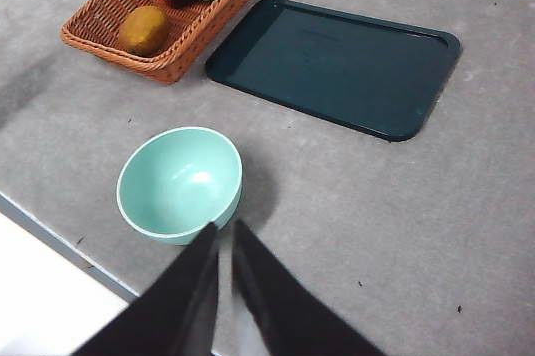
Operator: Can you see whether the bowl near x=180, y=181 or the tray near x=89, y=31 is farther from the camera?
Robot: The tray
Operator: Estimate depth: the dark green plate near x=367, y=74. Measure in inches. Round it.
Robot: Approx. 20 in
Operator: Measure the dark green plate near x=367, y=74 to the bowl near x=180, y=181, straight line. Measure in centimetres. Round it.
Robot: Approx. 24 cm
